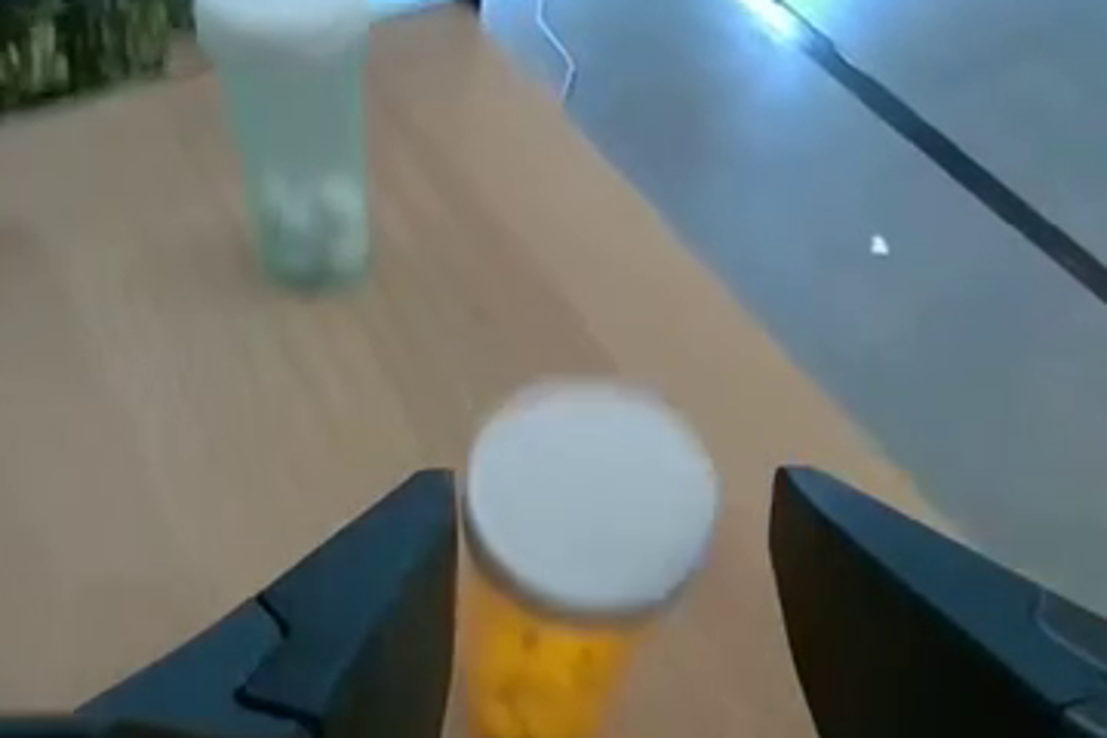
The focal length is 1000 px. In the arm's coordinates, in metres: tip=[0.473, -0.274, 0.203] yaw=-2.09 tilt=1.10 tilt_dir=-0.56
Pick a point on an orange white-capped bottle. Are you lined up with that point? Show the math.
Orange white-capped bottle: at (567, 570)
Going straight down, the gripper lands at: (633, 505)
Gap right in the image ≈ -0.007 m
Gap up in the image ≈ -0.011 m
Image right, in the arm's axes = (cos(yaw), sin(yaw)) = (cos(-2.09), sin(-2.09)) = (-0.496, -0.868)
Image up, in the arm's axes = (-sin(yaw), cos(yaw)) = (0.868, -0.496)
Move = gap right × image right + gap up × image up = -0.007 × (-0.496, -0.868) + (-0.011) × (0.868, -0.496) = (-0.006, 0.012) m
Goal = tip + move = (0.473, -0.274) + (-0.006, 0.012) = (0.467, -0.262) m
Distance to move = √((-0.006)² + 0.012²) = 0.013 m
Lined up (within 0.02 m)? 0.013 < 0.02, so yes
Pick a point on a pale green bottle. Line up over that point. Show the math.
Pale green bottle: at (290, 109)
Going straight down, the gripper lands at: (633, 505)
Gap right in the image ≈ -0.051 m
Gap up in the image ≈ 0.079 m
Image right, in the arm's axes = (cos(yaw), sin(yaw)) = (cos(-2.09), sin(-2.09)) = (-0.496, -0.868)
Image up, in the arm's axes = (-sin(yaw), cos(yaw)) = (0.868, -0.496)
Move = gap right × image right + gap up × image up = -0.051 × (-0.496, -0.868) + 0.079 × (0.868, -0.496) = (0.094, 0.005) m
Goal = tip + move = (0.473, -0.274) + (0.094, 0.005) = (0.567, -0.269) m
Distance to move = √(0.094² + 0.005²) = 0.094 m
Lined up before moving (within 0.02 m)? 0.094 ≥ 0.02, so no
